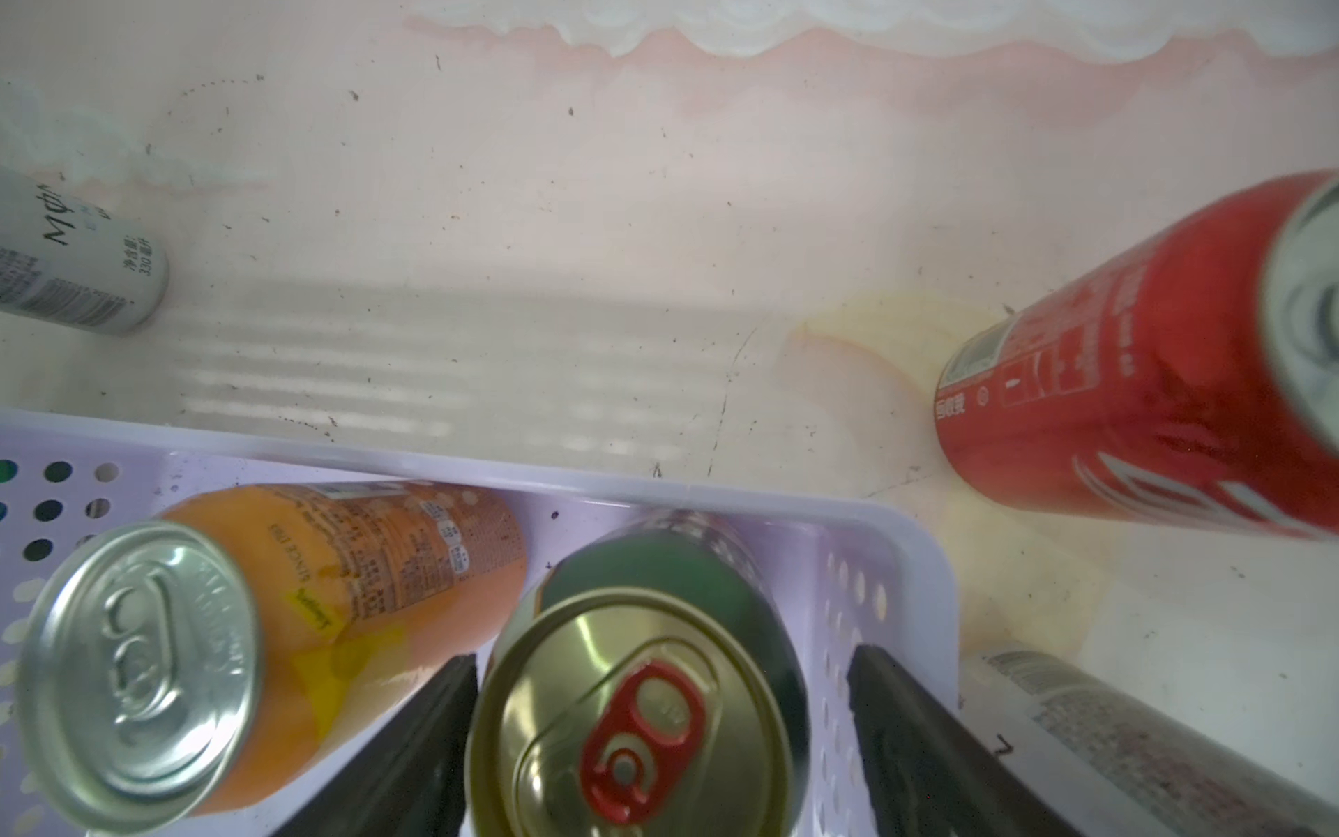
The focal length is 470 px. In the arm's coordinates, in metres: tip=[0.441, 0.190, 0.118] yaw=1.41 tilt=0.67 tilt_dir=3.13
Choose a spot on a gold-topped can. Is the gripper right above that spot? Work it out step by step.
Gold-topped can: pixel (639, 727)
Going straight down, the gripper lands at: (666, 677)
Gap right in the image ≈ -0.003 m
Gap up in the image ≈ -0.001 m
Image right, in the arm's axes = (cos(yaw), sin(yaw)) = (cos(1.41), sin(1.41)) = (0.160, 0.987)
Image up, in the arm's axes = (-sin(yaw), cos(yaw)) = (-0.987, 0.160)
Move = gap right * image right + gap up * image up = -0.003 * (0.160, 0.987) + (-0.001) * (-0.987, 0.160) = (0.001, -0.003) m
New position = tip + move = (0.441, 0.190) + (0.001, -0.003) = (0.442, 0.187) m
Length of the move = sqrt(0.001^2 + (-0.003)^2) = 0.003 m
Lined up (within 0.02 m)? 0.003 < 0.02, so yes
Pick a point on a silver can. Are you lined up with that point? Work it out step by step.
Silver can: pixel (141, 643)
Going straight down, the gripper lands at: (666, 677)
Gap right in the image ≈ -0.103 m
Gap up in the image ≈ 0.007 m
Image right, in the arm's axes = (cos(yaw), sin(yaw)) = (cos(1.41), sin(1.41)) = (0.160, 0.987)
Image up, in the arm's axes = (-sin(yaw), cos(yaw)) = (-0.987, 0.160)
Move = gap right * image right + gap up * image up = -0.103 * (0.160, 0.987) + 0.007 * (-0.987, 0.160) = (-0.023, -0.101) m
New position = tip + move = (0.441, 0.190) + (-0.023, -0.101) = (0.418, 0.089) m
Length of the move = sqrt((-0.023)^2 + (-0.101)^2) = 0.104 m
Lined up (within 0.02 m)? 0.104 >= 0.02, so no
